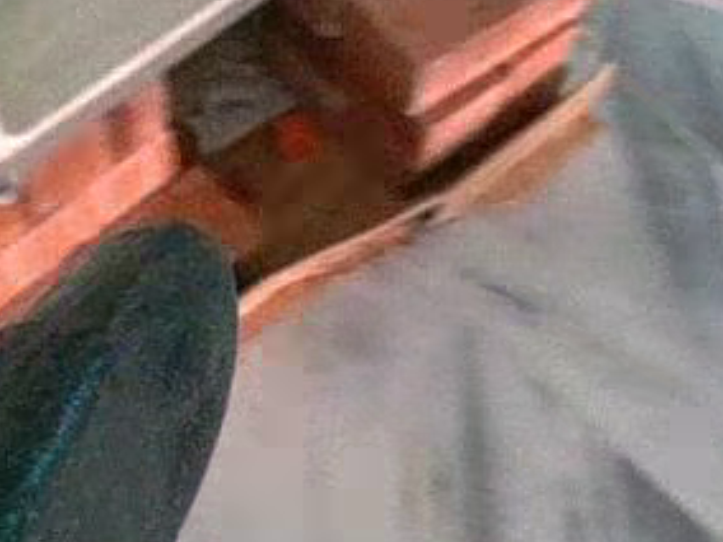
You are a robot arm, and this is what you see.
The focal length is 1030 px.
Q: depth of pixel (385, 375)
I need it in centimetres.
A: 83.6 centimetres or so.
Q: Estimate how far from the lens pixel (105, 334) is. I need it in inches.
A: 3.0 inches from the camera.
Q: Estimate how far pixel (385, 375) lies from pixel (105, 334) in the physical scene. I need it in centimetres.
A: Close to 76.6 centimetres.
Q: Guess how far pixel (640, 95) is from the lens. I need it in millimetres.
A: Depth: 981 millimetres.
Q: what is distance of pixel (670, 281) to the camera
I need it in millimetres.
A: Looks like 890 millimetres.
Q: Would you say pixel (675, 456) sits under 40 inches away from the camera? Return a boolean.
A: True
